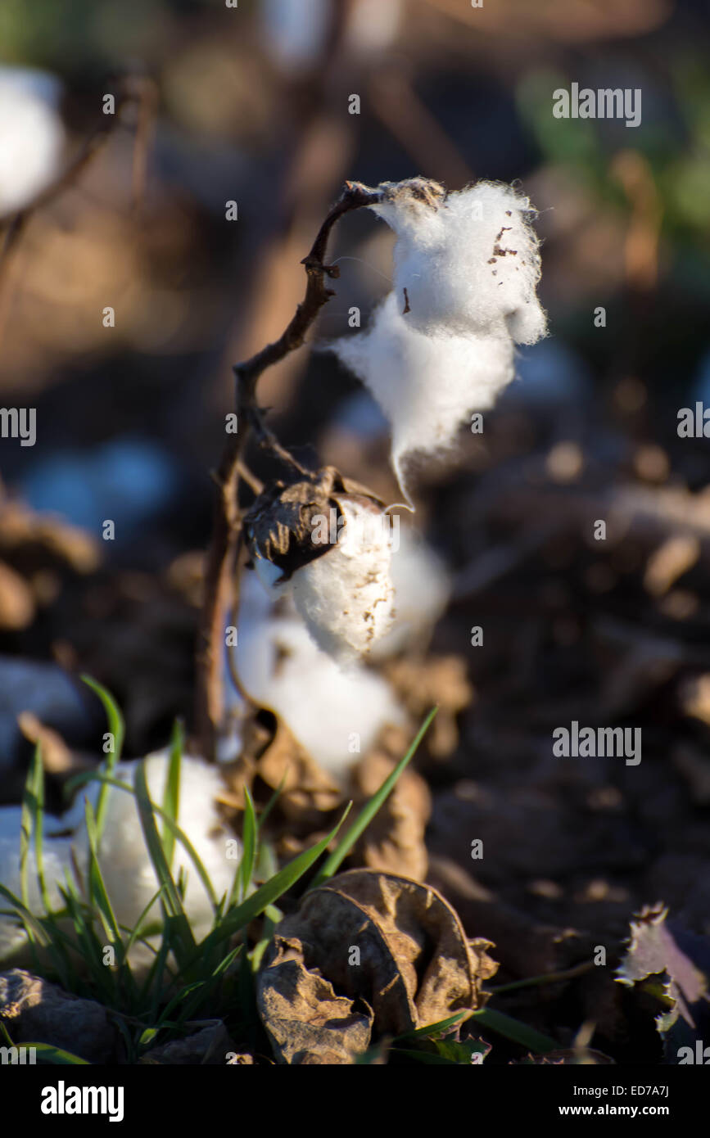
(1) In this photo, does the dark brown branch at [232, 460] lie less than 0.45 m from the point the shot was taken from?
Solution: yes
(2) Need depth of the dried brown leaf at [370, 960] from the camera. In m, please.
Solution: Maybe 0.302 m.
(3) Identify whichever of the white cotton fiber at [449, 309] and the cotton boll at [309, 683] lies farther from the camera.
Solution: I think the cotton boll.
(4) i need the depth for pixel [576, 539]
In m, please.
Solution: Estimated at 0.489 m.
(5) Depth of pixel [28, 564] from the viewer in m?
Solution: 0.481 m from the camera.
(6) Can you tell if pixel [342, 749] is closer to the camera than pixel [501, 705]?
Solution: yes
